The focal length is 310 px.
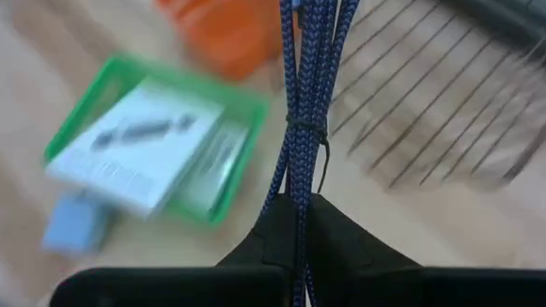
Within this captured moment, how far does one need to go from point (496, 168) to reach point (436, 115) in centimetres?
7.7

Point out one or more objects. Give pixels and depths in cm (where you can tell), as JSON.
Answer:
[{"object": "white card pack", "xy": [133, 151], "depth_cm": 22.7}, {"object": "bundled purple braided cable", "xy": [311, 76]}]

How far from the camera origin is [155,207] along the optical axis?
20.8cm

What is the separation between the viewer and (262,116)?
25.3cm

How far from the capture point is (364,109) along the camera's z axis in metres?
0.323

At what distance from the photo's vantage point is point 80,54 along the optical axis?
0.338 meters

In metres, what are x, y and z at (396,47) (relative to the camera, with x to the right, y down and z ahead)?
(0.143, -0.124, 0.355)

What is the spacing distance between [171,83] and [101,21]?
0.171 meters

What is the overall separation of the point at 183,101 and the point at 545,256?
0.351m

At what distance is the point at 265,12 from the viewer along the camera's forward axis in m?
0.366

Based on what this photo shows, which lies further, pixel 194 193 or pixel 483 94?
pixel 483 94

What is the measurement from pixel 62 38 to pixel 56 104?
0.088 m

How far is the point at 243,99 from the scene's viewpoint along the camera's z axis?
259 mm

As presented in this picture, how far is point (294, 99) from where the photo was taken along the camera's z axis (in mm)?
94

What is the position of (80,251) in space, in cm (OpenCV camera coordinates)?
(-15.3, 7.8, 23.9)

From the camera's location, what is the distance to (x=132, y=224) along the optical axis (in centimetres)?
27.2

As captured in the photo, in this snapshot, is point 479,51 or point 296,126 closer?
point 296,126

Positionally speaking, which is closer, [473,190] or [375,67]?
[473,190]
